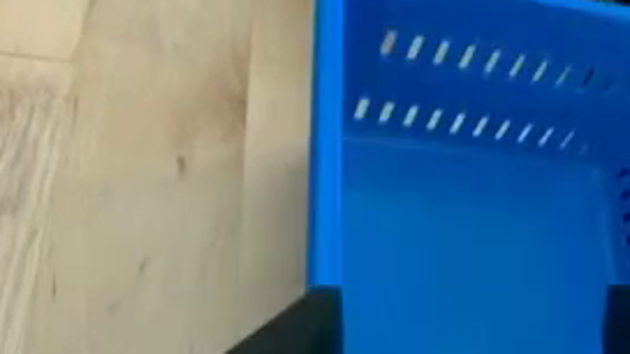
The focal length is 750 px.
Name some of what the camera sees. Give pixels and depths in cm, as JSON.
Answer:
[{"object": "blue basket", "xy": [538, 207], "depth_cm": 21.9}]

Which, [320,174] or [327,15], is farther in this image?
[327,15]

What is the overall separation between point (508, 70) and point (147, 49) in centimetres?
10.1

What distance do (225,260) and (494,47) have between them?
0.088m

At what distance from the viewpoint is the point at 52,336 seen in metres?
0.180

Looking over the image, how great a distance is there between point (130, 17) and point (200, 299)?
0.283 feet

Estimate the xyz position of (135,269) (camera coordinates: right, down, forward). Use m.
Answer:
(-0.043, 0.023, 0.191)

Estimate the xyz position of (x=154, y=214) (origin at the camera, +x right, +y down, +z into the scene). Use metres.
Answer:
(-0.040, 0.010, 0.198)

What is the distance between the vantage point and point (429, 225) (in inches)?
8.25

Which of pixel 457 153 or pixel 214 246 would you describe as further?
pixel 457 153

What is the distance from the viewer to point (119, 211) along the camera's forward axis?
7.73 inches

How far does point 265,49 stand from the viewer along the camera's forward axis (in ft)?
0.751

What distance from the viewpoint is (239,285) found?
7.66 inches

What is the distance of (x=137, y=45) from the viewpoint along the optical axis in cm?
22.0

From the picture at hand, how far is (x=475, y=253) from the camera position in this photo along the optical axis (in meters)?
0.209

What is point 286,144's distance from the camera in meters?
0.216

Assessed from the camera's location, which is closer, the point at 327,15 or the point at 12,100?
the point at 327,15
